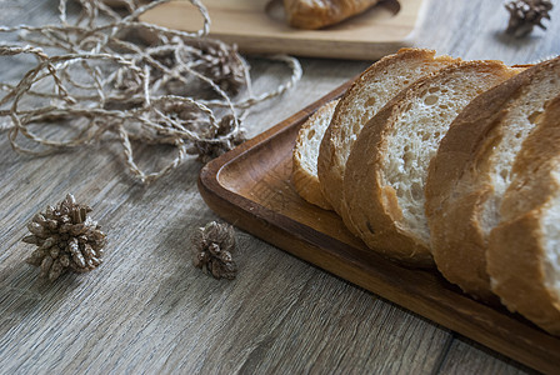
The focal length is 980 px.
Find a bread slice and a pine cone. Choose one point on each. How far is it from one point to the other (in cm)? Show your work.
Bread slice: pixel (409, 159), depth ≈ 41.6 cm
Pine cone: pixel (65, 240), depth ≈ 44.3 cm
Gap across the image ≈ 15.6 cm
Depth gap = 44.3 − 41.6 = 2.7 cm
Total distance = √(gap across the image² + depth gap²) = √(15.6² + 2.7²) = 15.8 cm
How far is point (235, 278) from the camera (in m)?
0.436
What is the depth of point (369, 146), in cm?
41.4
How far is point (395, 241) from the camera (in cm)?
39.8
